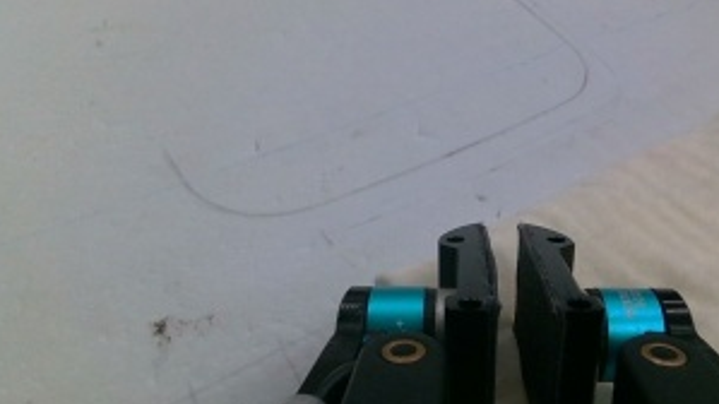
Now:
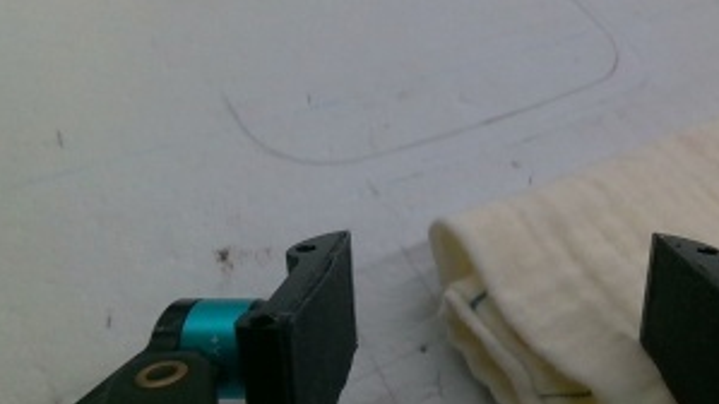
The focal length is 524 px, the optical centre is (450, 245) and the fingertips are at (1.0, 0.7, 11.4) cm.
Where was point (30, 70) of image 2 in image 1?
out of view
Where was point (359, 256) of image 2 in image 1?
[311, 314]
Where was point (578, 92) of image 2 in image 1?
[547, 114]
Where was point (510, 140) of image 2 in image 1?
[476, 172]
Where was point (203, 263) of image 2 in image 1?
[137, 338]
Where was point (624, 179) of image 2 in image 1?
[584, 209]
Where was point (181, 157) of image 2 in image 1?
[117, 222]
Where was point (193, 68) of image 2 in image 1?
[134, 125]
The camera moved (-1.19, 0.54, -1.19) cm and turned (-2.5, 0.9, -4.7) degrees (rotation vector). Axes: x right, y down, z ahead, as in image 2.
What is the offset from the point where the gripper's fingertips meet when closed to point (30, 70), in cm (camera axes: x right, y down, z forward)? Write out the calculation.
Match in image 1: out of view, so can't triangulate
Depth ≈ 14.7 cm
Right of the camera = (x − centre x) × depth ÷ focal length = (30 − 450) × 14.7 ÷ 524 = -11.8 cm
Down from the camera = (y − centre y) × depth ÷ focal length = (70 − 245) × 14.7 ÷ 524 = -4.9 cm
From the fingertips = (right, down, depth) − fingertips = (-11.8, -4.9, 14.7) − (1.0, 0.7, 11.4) = (-12.8, -5.6, 3.3) cm
If I closed now, would that point be between the fingertips? no
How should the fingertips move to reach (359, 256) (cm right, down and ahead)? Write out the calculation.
Match in image 1: (311, 314)
Lens distortion: small
Without the rotation = (311, 314) rotated by (2.5, -0.9, 4.7) degrees = (299, 279)
Parallax in x = 299 − 359 = -60 px
Pixels from centre = 299 − 450 = -151 px
Depth = (focal length × move right − pixels from centre × move ahead) ÷ parallax = (524 × (-1.19) − (-151) × (-1.19)) ÷ (-60) = (-623.56 − 179.69) ÷ (-60) = -803.25 ÷ (-60) = 13.4 cm
Right of the camera = (x − centre x) × depth ÷ focal length = (359 − 450) × 13.4 ÷ 524 = -2.3 cm
Down from the camera = (y − centre y) × depth ÷ focal length = (256 − 245) × 13.4 ÷ 524 = 0.3 cm
From the fingertips = (right, down, depth) − fingertips = (-2.3, 0.3, 13.4) − (1.0, 0.7, 11.4) = (-3.3, -0.4, 2.0) cm
If I closed now, would that point be between the fingertips? no
